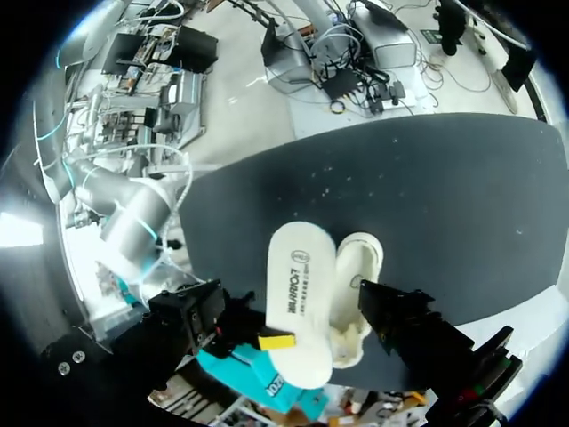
### The spot at (333, 318) vs the spot at (310, 132), which is nearer the lens? Answer in a sentence.
Of the spot at (333, 318) and the spot at (310, 132), the shallower in depth is the spot at (333, 318).

### Is the gap between the camera and the spot at (191, 104) smaller than 80in? (Y/N)
Y

### Estimate the camera's range to the spot at (422, 221). Round it. Answer in a sentence.
The estimated depth of the spot at (422, 221) from the camera is 10in.

### Of the spot at (266, 334) and the spot at (286, 126), which one is farther from the camera? Answer in a sentence.
Checking the spot at (286, 126) against the spot at (266, 334), the farther from the camera turns out to be the spot at (286, 126).

### Depth to the spot at (406, 118), please. Round it. Answer in a sentence.
In camera coordinates, the spot at (406, 118) has a depth of 9in.

### How far are the spot at (191, 104) and the spot at (422, 221) from each other? Round it. Answer in a sentence.
The segment joining the spot at (191, 104) and the spot at (422, 221) has a length of 76in.

### Quick check: how far is the spot at (406, 118) from the spot at (286, 126)? Round it. Answer in a sentence.
Going straight from the spot at (406, 118) to the spot at (286, 126) covers 39in.

